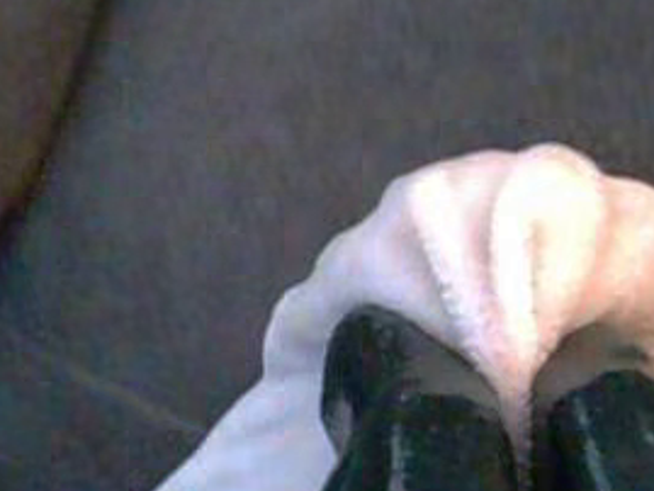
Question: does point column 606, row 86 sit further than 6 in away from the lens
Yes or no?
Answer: Yes

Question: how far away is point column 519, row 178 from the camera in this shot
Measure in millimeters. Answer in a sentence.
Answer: In this image, the depth of point column 519, row 178 is roughly 98 mm.

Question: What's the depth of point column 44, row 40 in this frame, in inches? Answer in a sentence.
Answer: The range from the camera to point column 44, row 40 is 9.9 in.

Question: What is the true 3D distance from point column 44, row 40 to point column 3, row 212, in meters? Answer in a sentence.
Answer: The distance separating point column 44, row 40 and point column 3, row 212 is roughly 0.045 m.

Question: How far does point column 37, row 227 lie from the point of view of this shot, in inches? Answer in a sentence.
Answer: The estimated depth of point column 37, row 227 from the camera is 9.9 in.

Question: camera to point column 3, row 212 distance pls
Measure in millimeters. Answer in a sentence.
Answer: The distance from the camera to point column 3, row 212 is 248 mm.

